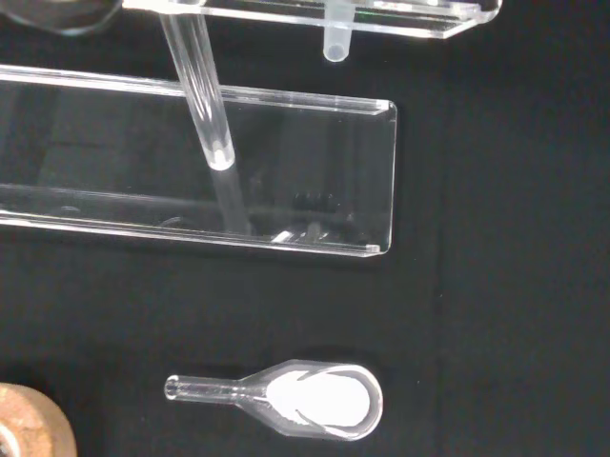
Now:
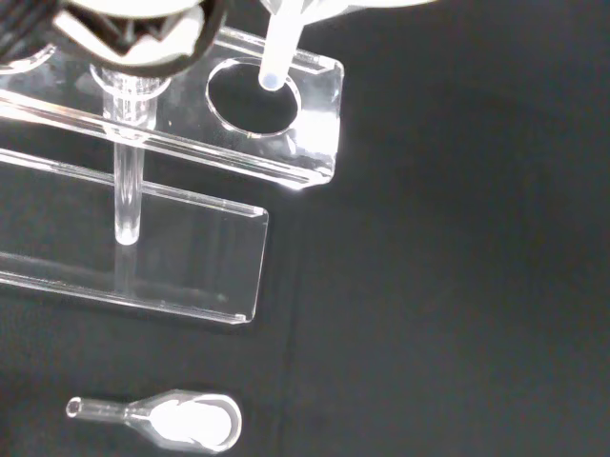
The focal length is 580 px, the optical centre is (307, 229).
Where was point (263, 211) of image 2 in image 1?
[389, 105]
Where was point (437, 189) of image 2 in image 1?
out of view
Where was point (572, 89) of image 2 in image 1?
out of view
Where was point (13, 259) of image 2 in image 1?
[91, 203]
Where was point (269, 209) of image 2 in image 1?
[396, 102]
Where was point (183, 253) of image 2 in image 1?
[291, 176]
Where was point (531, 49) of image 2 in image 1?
out of view
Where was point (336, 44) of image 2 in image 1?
out of view
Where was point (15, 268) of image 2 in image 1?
[94, 214]
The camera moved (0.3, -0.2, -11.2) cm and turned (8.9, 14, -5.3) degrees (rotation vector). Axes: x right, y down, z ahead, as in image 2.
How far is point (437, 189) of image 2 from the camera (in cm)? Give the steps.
Match in image 1: out of view, so can't triangulate
Depth by eye ≈ 53.8 cm
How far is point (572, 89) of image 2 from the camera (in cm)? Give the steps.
Match in image 1: out of view, so can't triangulate
Depth by eye ≈ 66.4 cm
